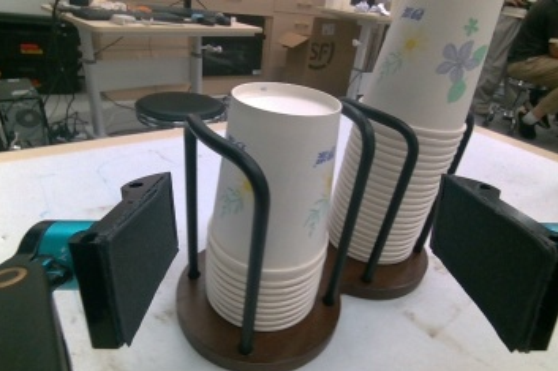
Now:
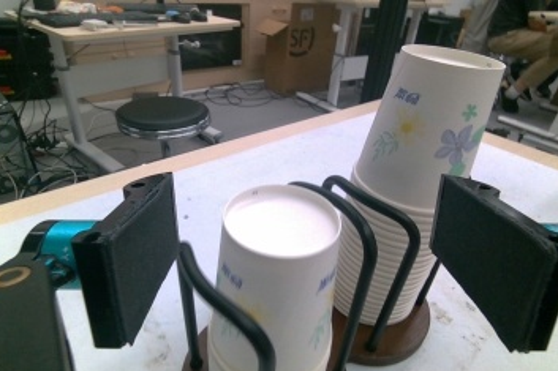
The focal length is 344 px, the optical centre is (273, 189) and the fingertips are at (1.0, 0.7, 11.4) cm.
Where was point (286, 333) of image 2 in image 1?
[283, 203]
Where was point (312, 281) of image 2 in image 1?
[309, 149]
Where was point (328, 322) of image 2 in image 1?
[323, 215]
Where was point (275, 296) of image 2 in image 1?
[274, 158]
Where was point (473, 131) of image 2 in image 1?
[474, 48]
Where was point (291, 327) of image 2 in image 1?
[288, 197]
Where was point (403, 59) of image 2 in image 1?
out of view
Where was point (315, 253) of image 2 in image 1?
[314, 115]
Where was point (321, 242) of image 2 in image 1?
[321, 112]
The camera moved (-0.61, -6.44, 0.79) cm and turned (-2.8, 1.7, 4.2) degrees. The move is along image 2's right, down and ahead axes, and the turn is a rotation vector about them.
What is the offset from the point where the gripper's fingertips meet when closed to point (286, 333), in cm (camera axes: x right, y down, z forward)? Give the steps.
Same point in image 1: (283, 203)
Lens distortion: small
Corrected for the turn = (283, 203) rotated by (2.8, -1.7, -4.2) degrees = (273, 186)
Parallax in y = 186 − 333 = -147 px
Pixels from centre = 186 − 189 = -3 px
Depth = (focal length × move down − pixels from centre × move ahead) / parallax = (344 × (-6.44) − (-3) × 0.79) / (-147) = (-2215.36 − (-2.37)) / (-147) = -2212.99 / (-147) = 15.1 cm
Right of the camera = (x − centre x) × depth / focal length = (286 − 273) × 15.1 / 344 = 0.6 cm
Down from the camera = (y − centre y) × depth / focal length = (333 − 189) × 15.1 / 344 = 6.3 cm
Offset = (right, down, depth) − fingertips = (0.6, 6.3, 15.1) − (1.0, 0.7, 11.4) = (-0.4, 5.6, 3.7) cm
Between the fingers? no
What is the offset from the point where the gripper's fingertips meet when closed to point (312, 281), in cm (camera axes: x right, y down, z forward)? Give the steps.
Same point in image 1: (309, 149)
Lens distortion: small
Corrected for the turn = (309, 149) rotated by (2.8, -1.7, -4.2) degrees = (295, 130)
Parallax in y = 130 − 281 = -151 px
Pixels from centre = 130 − 189 = -59 px
Depth = (focal length × move down − pixels from centre × move ahead) / parallax = (344 × (-6.44) − (-59) × 0.79) / (-151) = (-2215.36 − (-46.61)) / (-151) = -2168.75 / (-151) = 14.4 cm
Right of the camera = (x − centre x) × depth / focal length = (312 − 273) × 14.4 / 344 = 1.6 cm
Down from the camera = (y − centre y) × depth / focal length = (281 − 189) × 14.4 / 344 = 3.9 cm
Offset = (right, down, depth) − fingertips = (1.6, 3.9, 14.4) − (1.0, 0.7, 11.4) = (0.6, 3.2, 3.0) cm
Between the fingers? no
